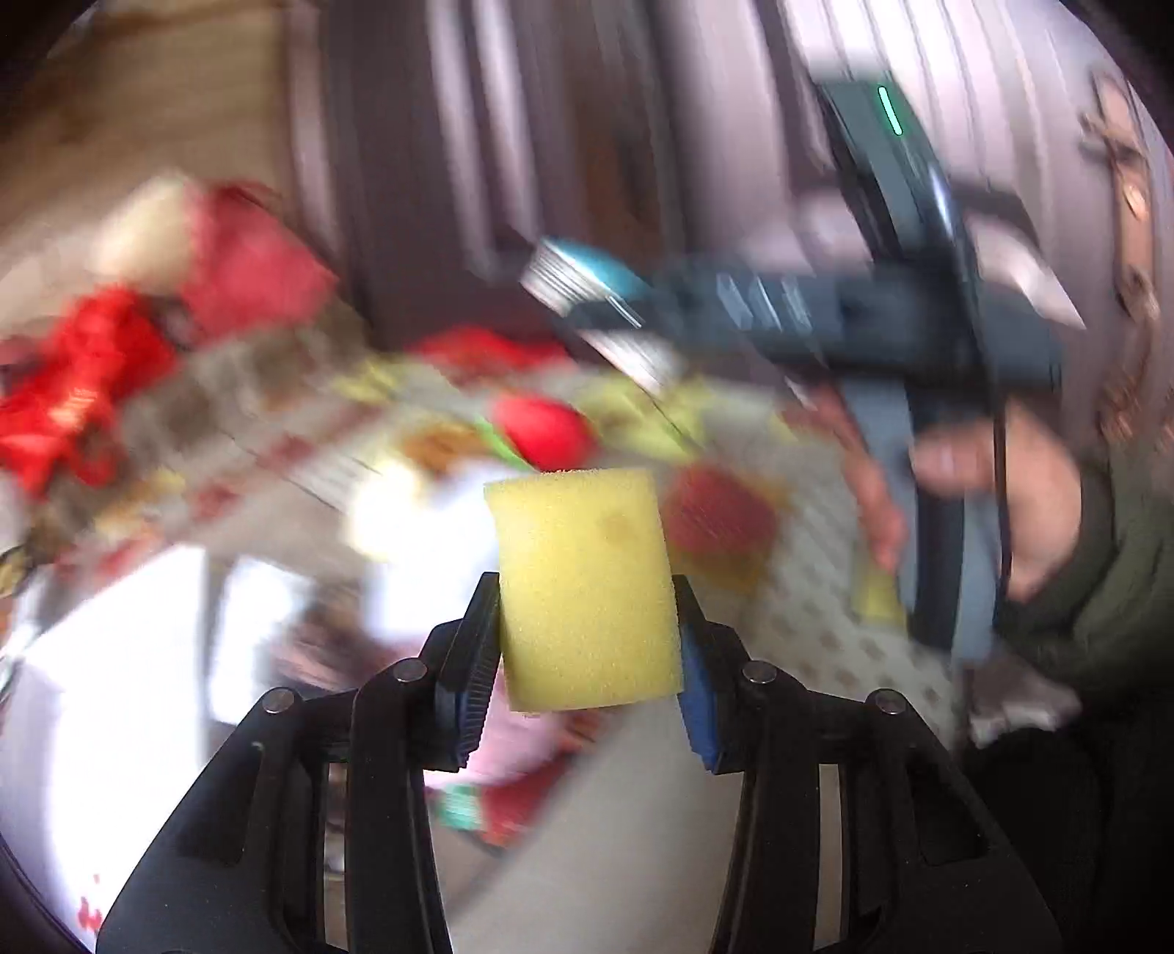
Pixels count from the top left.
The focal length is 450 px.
* **range the red plush apple @ (548,432) to the pale yellow sponge @ (588,607):** 7 in
* **the red plush apple @ (548,432) z-depth:** 11 in
